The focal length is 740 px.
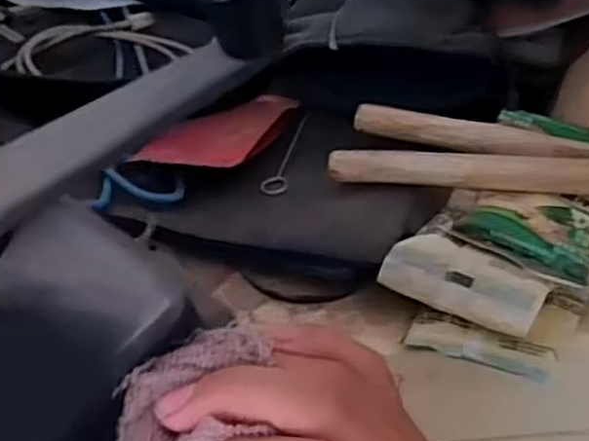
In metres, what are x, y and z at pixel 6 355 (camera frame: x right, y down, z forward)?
(-0.080, 0.039, 0.218)

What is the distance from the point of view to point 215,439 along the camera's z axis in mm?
191

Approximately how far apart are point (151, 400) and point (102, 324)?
2.6 centimetres

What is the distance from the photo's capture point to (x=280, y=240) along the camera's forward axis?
13.97 inches

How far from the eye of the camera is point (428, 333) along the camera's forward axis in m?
0.324

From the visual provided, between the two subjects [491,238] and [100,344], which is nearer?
[100,344]

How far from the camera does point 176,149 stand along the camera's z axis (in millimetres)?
390

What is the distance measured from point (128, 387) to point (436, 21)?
297mm

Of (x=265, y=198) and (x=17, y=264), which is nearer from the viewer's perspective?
(x=17, y=264)

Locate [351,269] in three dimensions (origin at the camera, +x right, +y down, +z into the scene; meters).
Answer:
(0.028, 0.023, 0.342)

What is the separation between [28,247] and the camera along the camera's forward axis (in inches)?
9.40

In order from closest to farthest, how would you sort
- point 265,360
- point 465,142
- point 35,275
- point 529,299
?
1. point 265,360
2. point 35,275
3. point 529,299
4. point 465,142

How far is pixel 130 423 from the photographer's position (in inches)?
8.16

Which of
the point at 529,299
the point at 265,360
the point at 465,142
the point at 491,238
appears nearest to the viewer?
the point at 265,360

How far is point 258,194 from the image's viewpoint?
38.3 centimetres

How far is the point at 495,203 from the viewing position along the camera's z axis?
13.56 inches

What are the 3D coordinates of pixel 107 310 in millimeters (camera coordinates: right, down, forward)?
(-53, 26, 218)

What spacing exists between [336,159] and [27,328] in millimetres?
187

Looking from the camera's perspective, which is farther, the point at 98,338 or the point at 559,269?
the point at 559,269

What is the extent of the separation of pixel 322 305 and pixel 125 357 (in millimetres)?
158

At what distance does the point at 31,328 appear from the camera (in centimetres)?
22.1

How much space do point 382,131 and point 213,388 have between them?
232 mm

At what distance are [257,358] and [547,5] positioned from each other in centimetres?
35.0
